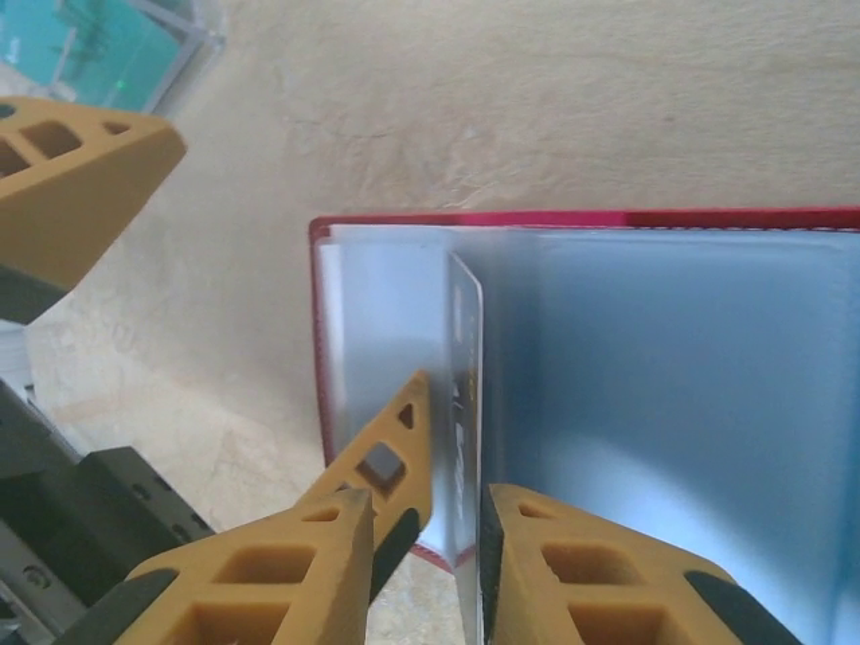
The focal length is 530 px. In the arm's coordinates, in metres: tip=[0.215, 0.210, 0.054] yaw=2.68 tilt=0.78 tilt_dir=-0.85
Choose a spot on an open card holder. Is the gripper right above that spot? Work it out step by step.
Open card holder: at (645, 405)
Going straight down, the gripper lands at: (541, 444)
Offset right in the image ≈ 0.023 m
Offset up in the image ≈ 0.015 m
Image right, in the arm's axes = (cos(yaw), sin(yaw)) = (cos(2.68), sin(2.68)) = (-0.895, 0.445)
Image up, in the arm's axes = (-sin(yaw), cos(yaw)) = (-0.445, -0.895)
Move = offset right × image right + offset up × image up = 0.023 × (-0.895, 0.445) + 0.015 × (-0.445, -0.895) = (-0.027, -0.003) m
New position = tip + move = (0.215, 0.210) + (-0.027, -0.003) = (0.188, 0.207) m
Distance to move = √((-0.027)² + (-0.003)²) = 0.027 m
Lined up (within 0.02 m)? 0.027 ≥ 0.02, so no
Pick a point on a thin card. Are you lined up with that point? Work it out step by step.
Thin card: at (466, 350)
Going straight down, the gripper lands at: (541, 444)
Offset right in the image ≈ -0.017 m
Offset up in the image ≈ 0.021 m
Image right, in the arm's axes = (cos(yaw), sin(yaw)) = (cos(2.68), sin(2.68)) = (-0.895, 0.445)
Image up, in the arm's axes = (-sin(yaw), cos(yaw)) = (-0.445, -0.895)
Move = offset right × image right + offset up × image up = -0.017 × (-0.895, 0.445) + 0.021 × (-0.445, -0.895) = (0.006, -0.026) m
New position = tip + move = (0.215, 0.210) + (0.006, -0.026) = (0.221, 0.184) m
Distance to move = √(0.006² + (-0.026)²) = 0.027 m
Lined up (within 0.02 m)? 0.027 ≥ 0.02, so no
